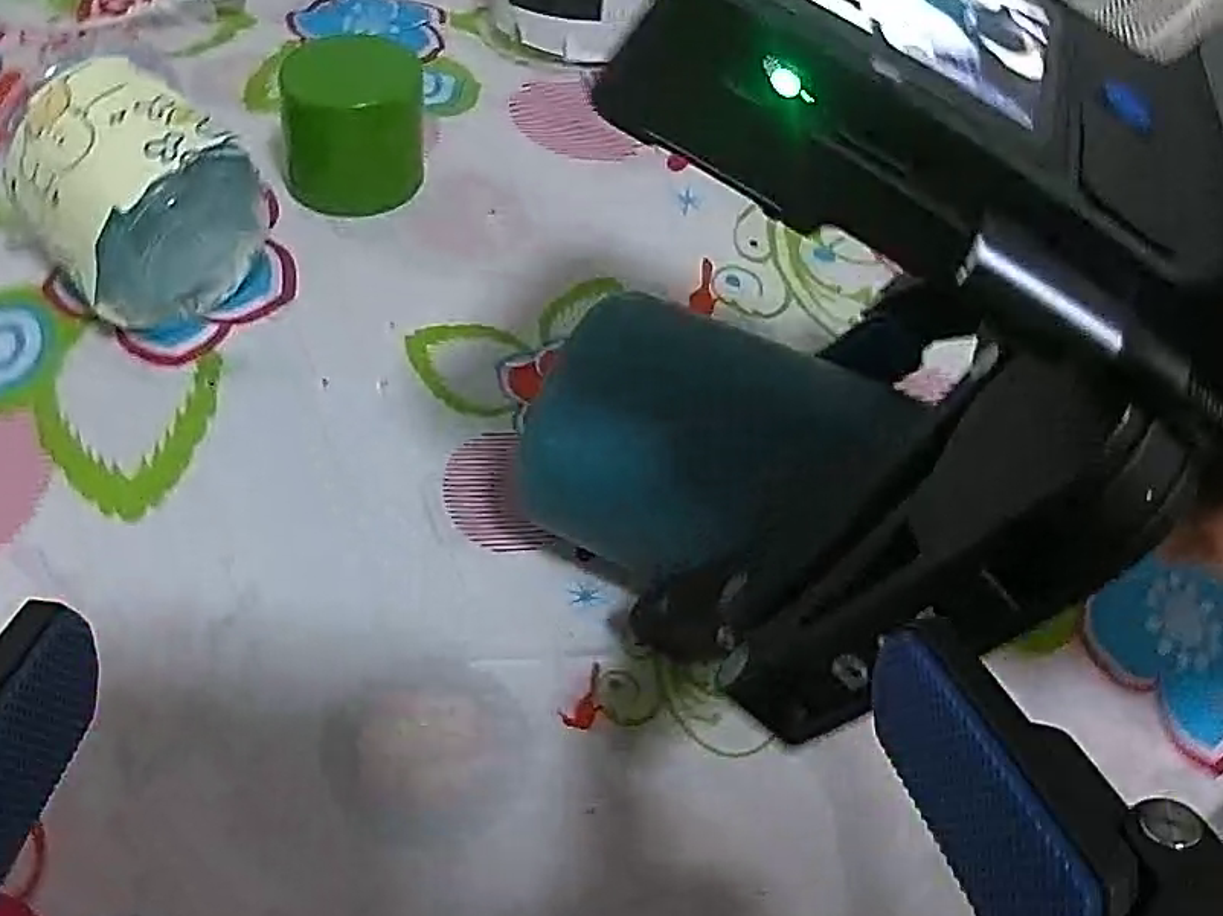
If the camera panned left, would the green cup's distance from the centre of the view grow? no
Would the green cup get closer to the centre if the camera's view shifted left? yes
